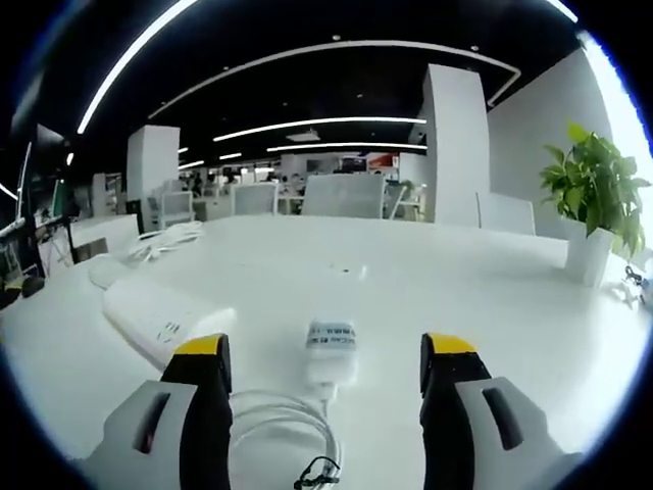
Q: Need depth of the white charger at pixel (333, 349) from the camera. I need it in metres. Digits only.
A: 0.126
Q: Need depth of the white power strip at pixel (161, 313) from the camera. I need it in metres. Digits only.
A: 0.153
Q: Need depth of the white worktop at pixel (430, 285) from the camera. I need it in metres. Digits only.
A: 0.287
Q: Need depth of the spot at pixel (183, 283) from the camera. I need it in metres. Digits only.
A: 0.280
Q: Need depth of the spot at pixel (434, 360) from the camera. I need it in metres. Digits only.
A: 0.076
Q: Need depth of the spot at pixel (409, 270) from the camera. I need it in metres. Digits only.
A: 0.346
